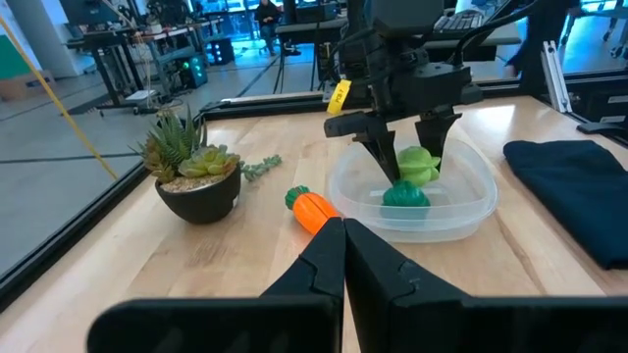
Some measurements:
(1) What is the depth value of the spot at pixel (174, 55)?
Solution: 4.27 m
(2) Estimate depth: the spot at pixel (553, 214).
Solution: 0.33 m
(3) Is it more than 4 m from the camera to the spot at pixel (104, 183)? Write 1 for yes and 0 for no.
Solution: 0
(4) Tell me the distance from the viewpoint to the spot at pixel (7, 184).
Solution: 2.64 m
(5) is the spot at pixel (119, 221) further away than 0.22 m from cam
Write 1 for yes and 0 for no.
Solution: 1
